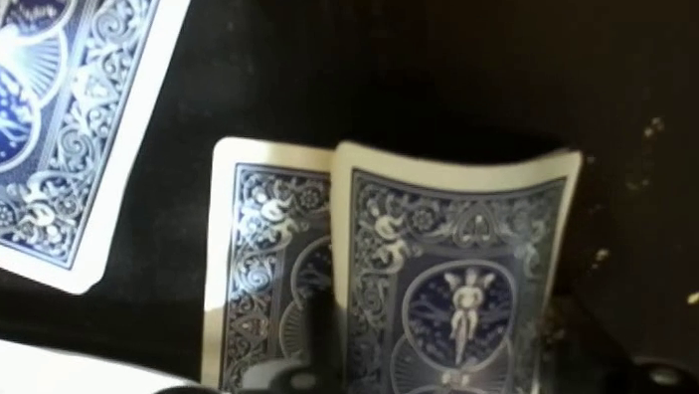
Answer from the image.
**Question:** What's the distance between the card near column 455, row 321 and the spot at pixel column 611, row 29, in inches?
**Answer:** About 2.6 inches.

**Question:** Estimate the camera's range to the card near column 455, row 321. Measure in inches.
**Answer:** About 6.1 inches.

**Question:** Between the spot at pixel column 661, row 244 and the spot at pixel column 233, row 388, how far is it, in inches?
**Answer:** About 4.1 inches.

